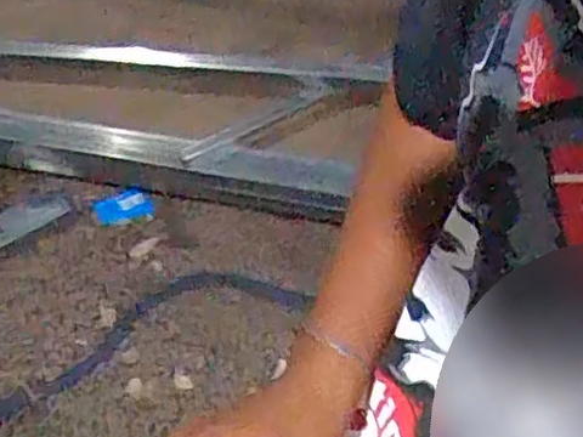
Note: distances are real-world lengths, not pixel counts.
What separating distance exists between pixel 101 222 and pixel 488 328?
1314mm

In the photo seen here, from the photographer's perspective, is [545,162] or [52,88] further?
[52,88]

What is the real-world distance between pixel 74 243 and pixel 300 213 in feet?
1.501

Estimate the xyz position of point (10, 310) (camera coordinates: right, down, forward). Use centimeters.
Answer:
(-54.9, 17.9, 145.6)

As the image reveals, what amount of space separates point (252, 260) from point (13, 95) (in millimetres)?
606

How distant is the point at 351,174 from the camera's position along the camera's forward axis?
152.0 centimetres

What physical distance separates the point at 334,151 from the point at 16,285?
2.374 ft

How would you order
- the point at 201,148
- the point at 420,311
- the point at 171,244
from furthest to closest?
the point at 171,244
the point at 201,148
the point at 420,311

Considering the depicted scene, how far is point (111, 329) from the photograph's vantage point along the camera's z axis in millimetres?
1457

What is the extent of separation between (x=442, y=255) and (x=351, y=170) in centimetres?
120.4

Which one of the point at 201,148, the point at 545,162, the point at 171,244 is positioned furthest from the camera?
the point at 171,244

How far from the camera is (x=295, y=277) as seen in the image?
1.588m

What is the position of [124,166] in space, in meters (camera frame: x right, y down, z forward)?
(-0.334, -0.103, 1.508)

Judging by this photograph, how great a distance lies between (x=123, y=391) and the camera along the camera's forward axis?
4.607ft

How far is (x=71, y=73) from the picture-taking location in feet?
5.006

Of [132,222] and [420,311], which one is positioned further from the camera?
[132,222]

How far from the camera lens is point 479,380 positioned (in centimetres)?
32.3

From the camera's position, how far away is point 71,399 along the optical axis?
4.542 ft

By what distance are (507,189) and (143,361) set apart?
1.241 m

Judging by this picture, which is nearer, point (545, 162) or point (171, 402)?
point (545, 162)

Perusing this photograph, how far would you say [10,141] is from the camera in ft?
4.646

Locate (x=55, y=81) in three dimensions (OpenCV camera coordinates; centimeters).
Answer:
(-49.0, -28.4, 155.5)

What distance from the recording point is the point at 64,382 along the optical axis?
1.401 meters
